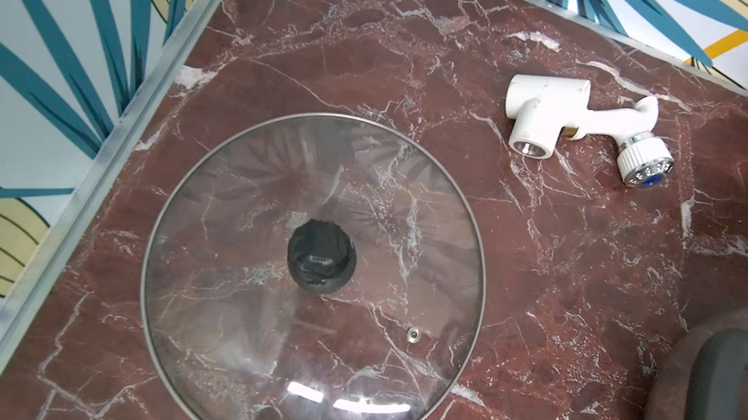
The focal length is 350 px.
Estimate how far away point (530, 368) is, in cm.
27.0
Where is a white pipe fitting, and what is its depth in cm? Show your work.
Pixel: (551, 113)
Endpoints: (505, 107), (666, 147)
Size in pixels = √((666 − 505)² + (147 − 107)²) = 166 px
True size ≈ 13.9 cm
Depth = focal length × true size ÷ size in pixels = 350 × 13.9 ÷ 166 = 29.3 cm
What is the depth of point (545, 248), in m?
0.295
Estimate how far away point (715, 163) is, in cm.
34.5
